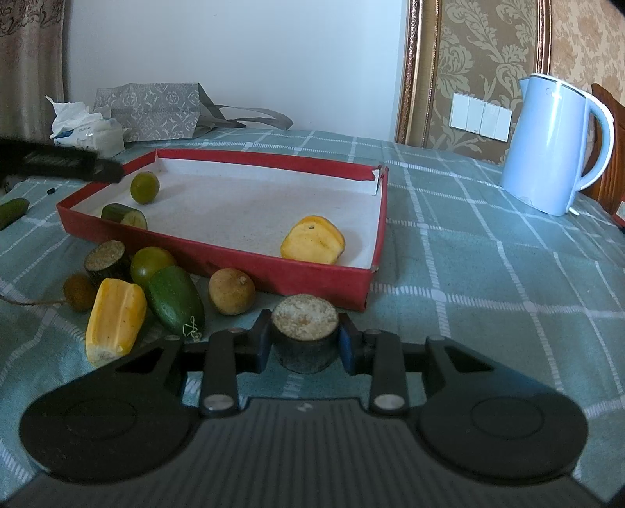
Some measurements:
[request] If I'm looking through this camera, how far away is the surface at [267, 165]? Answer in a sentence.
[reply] The surface at [267, 165] lies at roughly 34.8 cm from the camera.
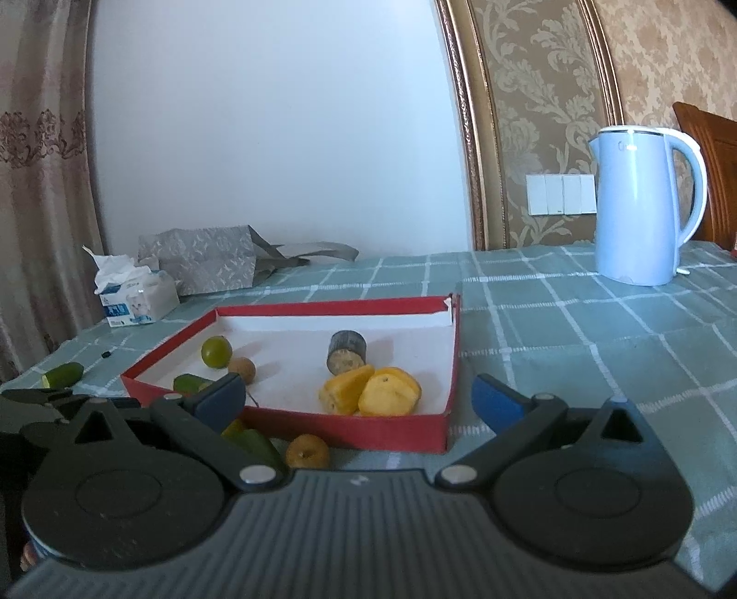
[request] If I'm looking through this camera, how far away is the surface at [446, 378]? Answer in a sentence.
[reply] The surface at [446, 378] lies at roughly 28.0 cm from the camera.
